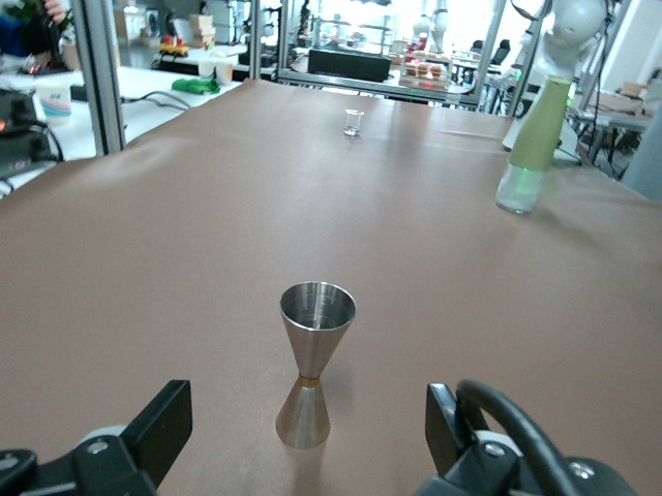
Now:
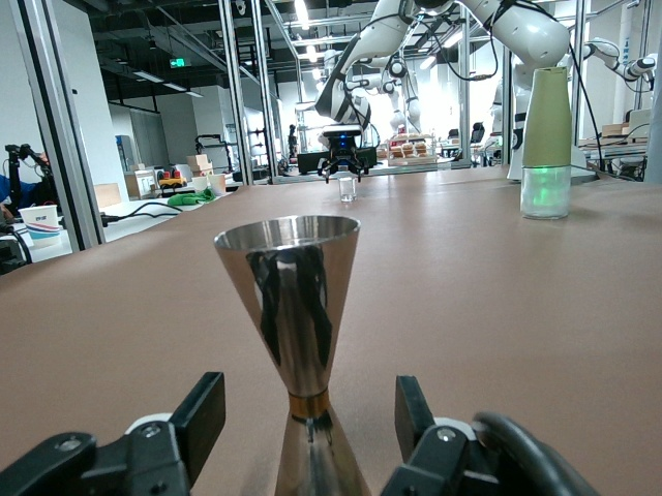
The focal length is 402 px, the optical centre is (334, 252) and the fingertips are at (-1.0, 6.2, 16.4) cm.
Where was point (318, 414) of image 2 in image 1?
[313, 386]
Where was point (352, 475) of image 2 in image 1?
[322, 414]
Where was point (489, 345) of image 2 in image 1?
[423, 336]
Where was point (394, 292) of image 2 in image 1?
[370, 270]
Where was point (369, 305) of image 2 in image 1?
[350, 278]
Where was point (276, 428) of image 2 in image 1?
[280, 377]
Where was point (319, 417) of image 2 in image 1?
[313, 388]
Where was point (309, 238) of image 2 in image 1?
[328, 316]
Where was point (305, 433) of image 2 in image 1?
[304, 396]
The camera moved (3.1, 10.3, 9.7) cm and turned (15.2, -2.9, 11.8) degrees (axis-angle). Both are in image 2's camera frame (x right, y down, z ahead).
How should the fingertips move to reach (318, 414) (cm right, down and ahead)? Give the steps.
In image 1: (313, 386)
Lens distortion: small
Without the rotation = (313, 386) rotated by (-15.2, 2.9, -11.8) degrees = (376, 518)
Parallax in y = 518 - 414 = 104 px
Pixels from centre = 518 - 252 = 266 px
Depth = (focal length * move down - pixels from centre * move ahead) / parallax = (402 * 10.3 - 266 * 9.7) / 104 = (4140.6 - 2580.2) / 104 = 1560.4 / 104 = 15.0 cm
Right of the camera = (x - centre x) * depth / focal length = (318 - 334) * 15.0 / 402 = -0.6 cm
Down from the camera = (y - centre y) * depth / focal length = (414 - 252) * 15.0 / 402 = 6.0 cm
Offset = (right, down, depth) - fingertips = (-0.6, 6.0, 15.0) - (-1.0, 6.2, 16.4) = (0.4, -0.2, -1.4) cm
Is that point where the fingertips would close? yes
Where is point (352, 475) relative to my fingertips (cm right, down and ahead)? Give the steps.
In image 1: (322, 414)
Lens distortion: small
Without the rotation = (322, 414) rotated by (-15.2, 2.9, -11.8) degrees = (393, 553)
Parallax in y = 553 - 475 = 78 px
Pixels from centre = 553 - 252 = 301 px
Depth = (focal length * move down - pixels from centre * move ahead) / parallax = (402 * 10.3 - 301 * 9.7) / 78 = (4140.6 - 2919.7) / 78 = 1220.9 / 78 = 15.7 cm
Right of the camera = (x - centre x) * depth / focal length = (352 - 334) * 15.7 / 402 = 0.7 cm
Down from the camera = (y - centre y) * depth / focal length = (475 - 252) * 15.7 / 402 = 8.7 cm
Offset = (right, down, depth) - fingertips = (0.7, 8.7, 15.7) - (-1.0, 6.2, 16.4) = (1.7, 2.5, -0.7) cm
Is that point where the fingertips would close? no
